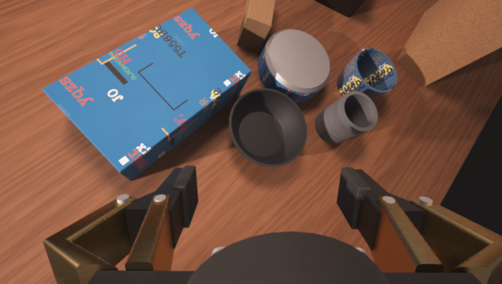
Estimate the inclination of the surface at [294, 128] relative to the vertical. 30°
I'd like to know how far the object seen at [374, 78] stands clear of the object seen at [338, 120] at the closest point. 21 mm
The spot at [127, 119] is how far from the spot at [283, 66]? 169 mm
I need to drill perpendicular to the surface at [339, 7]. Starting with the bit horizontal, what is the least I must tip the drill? 0°
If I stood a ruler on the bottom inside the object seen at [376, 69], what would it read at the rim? 43 mm
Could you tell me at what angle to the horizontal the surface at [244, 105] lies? 61°
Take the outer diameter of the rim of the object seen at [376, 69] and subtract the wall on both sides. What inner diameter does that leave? 57 mm
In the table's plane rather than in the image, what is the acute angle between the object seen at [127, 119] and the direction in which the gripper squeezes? 46°
